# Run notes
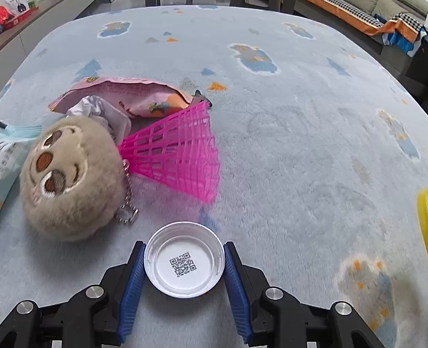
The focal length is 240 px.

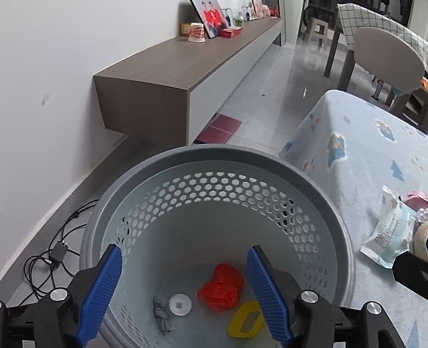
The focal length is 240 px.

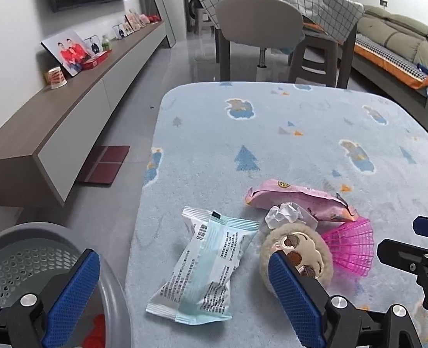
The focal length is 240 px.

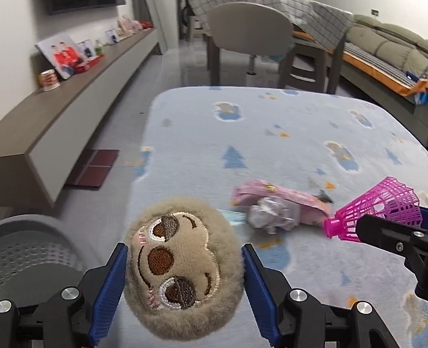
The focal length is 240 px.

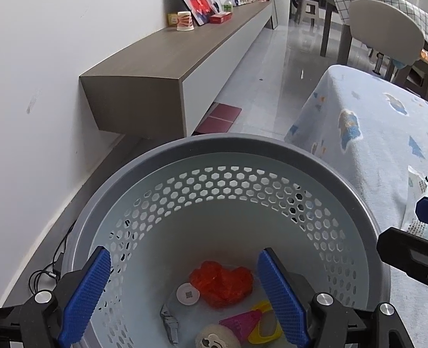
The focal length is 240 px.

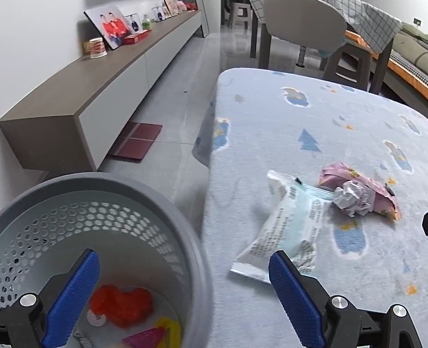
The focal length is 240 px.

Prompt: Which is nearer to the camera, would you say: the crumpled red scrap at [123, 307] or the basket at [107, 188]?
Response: the basket

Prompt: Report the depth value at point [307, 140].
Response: 33.9 centimeters

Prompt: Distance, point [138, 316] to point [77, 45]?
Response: 106.2 centimeters

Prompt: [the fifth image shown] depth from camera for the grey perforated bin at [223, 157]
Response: 25.4 centimeters

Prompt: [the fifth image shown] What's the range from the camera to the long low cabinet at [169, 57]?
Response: 61.2 centimeters

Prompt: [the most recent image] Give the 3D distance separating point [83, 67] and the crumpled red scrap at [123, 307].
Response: 82.2 centimeters

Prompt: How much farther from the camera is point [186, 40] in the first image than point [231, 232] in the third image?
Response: 8.5 centimeters

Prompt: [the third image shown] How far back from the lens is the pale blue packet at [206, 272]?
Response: 18.1 centimeters

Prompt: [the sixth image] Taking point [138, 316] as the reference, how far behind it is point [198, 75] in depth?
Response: 133.2 centimeters

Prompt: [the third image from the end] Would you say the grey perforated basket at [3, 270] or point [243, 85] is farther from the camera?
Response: point [243, 85]

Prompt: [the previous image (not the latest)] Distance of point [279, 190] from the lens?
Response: 26.4 centimeters

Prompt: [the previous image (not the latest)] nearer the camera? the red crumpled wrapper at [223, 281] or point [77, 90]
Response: the red crumpled wrapper at [223, 281]

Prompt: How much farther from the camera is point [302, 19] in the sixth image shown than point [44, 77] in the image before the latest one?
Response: 32.2 centimeters

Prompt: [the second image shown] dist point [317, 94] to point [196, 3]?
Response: 116.3 centimeters

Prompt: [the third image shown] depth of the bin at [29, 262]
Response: 24.0 centimeters

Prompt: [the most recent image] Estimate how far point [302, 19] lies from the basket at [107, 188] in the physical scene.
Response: 96.4 centimeters

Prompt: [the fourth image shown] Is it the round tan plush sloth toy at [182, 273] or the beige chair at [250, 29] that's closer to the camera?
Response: the round tan plush sloth toy

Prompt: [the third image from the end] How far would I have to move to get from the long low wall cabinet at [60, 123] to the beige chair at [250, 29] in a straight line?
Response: 79.0 centimeters

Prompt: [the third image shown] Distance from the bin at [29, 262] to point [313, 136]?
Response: 49.3 centimeters

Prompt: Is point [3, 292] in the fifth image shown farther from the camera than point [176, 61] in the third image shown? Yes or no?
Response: no

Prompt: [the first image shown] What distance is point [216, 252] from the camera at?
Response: 11.8 centimeters

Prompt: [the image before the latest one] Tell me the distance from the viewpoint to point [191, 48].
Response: 66.0 centimeters

